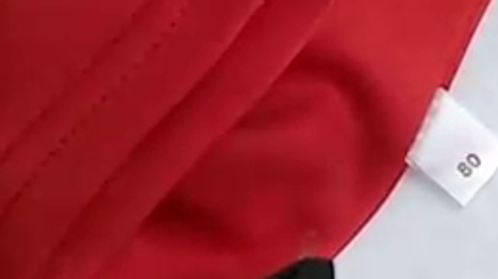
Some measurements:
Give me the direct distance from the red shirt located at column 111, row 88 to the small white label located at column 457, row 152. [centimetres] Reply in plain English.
Around 6.3 cm.

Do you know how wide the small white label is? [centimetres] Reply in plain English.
Close to 1.6 cm.

